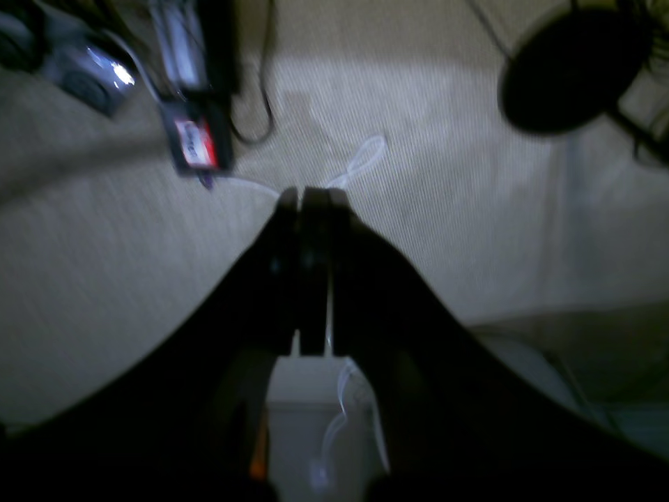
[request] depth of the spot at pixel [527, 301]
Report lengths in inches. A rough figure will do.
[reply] 42 in.
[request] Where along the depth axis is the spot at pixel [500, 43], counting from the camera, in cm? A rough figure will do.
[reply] 60 cm.
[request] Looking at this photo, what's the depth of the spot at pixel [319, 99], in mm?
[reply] 640 mm.
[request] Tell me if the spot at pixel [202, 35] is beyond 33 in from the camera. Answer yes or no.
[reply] No.
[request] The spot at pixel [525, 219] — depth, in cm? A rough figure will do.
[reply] 86 cm.
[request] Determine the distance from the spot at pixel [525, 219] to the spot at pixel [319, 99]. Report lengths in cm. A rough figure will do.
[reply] 53 cm.
